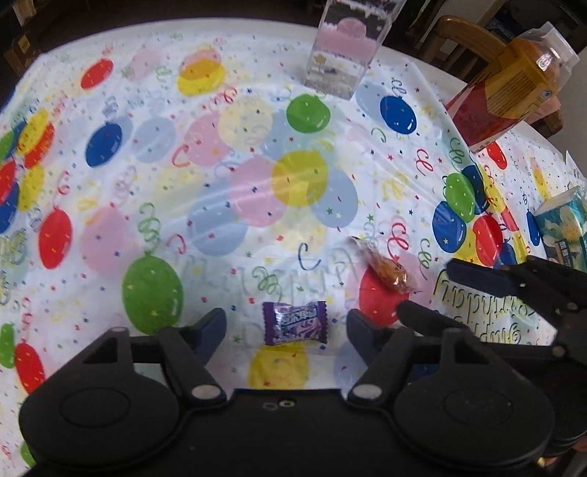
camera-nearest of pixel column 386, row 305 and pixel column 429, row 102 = pixel column 386, row 305
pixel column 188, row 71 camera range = 20.9 cm
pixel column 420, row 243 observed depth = 20.8 cm
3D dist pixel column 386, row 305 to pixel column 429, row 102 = 21.8 cm
